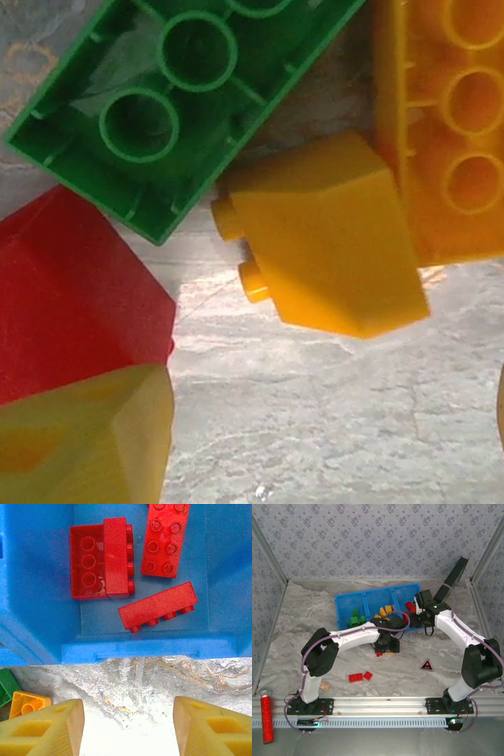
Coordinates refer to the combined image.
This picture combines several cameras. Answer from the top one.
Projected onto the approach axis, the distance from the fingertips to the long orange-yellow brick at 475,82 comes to 35 millimetres.
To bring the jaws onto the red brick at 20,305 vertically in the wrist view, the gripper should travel 15 millimetres up.
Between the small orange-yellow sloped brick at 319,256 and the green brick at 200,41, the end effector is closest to the small orange-yellow sloped brick.
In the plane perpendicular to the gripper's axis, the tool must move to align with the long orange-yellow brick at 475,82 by 27 millimetres right and 45 millimetres up.
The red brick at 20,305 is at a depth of 89 millimetres.
